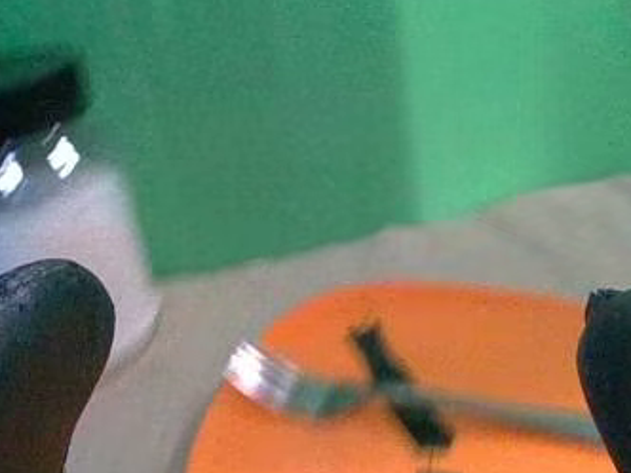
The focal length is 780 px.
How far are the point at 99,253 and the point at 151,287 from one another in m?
0.051

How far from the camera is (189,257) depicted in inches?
18.72

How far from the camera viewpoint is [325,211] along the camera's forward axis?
0.487 m

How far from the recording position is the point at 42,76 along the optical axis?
34.2cm

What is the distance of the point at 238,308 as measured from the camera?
0.432 m

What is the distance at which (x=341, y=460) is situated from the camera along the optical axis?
29.8 centimetres

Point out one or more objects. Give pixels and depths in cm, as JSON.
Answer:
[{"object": "dark-handled utensil", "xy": [502, 413], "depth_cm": 31.2}, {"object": "fork", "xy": [303, 388], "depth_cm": 33.8}]

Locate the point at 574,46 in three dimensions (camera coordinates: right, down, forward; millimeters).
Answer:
(160, -118, 488)

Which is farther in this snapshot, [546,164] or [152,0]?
[546,164]

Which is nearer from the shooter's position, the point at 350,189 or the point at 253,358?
the point at 253,358

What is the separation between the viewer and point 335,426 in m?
0.317

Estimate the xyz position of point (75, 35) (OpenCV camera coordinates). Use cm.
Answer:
(-13.1, -10.9, 41.5)

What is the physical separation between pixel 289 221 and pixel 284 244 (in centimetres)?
1.5

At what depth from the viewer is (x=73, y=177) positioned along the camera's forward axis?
35.9 cm

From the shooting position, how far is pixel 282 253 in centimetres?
48.9

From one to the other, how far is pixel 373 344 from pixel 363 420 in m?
0.054

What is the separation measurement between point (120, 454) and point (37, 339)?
266mm

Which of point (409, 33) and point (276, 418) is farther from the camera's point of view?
point (409, 33)
